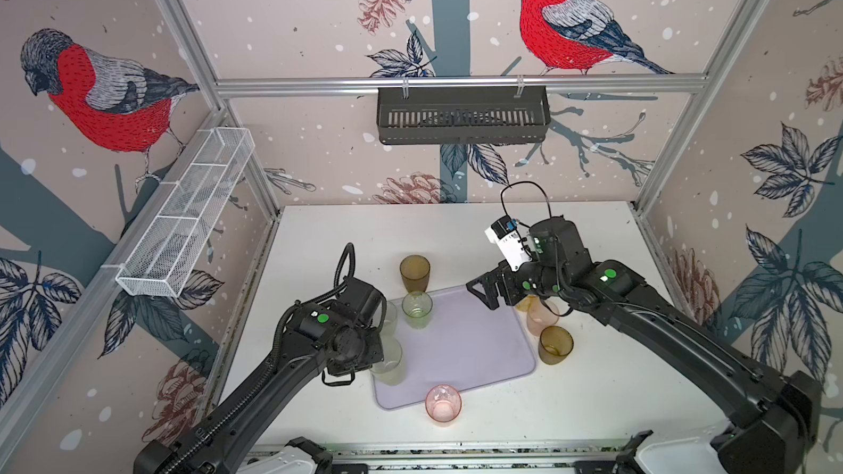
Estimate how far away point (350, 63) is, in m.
0.93
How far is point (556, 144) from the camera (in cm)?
110.5
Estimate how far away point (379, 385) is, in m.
0.86
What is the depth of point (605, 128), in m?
1.07
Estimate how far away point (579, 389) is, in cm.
87.3
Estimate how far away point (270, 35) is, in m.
0.89
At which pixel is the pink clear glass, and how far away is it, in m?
(443, 405), 0.838 m
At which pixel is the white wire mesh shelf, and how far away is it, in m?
(162, 259), 0.715 m
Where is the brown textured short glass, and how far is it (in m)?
(555, 343), 0.899 m
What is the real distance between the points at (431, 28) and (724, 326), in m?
0.97
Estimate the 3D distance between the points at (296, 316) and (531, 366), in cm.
56.7
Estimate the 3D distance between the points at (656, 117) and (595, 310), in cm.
75.5
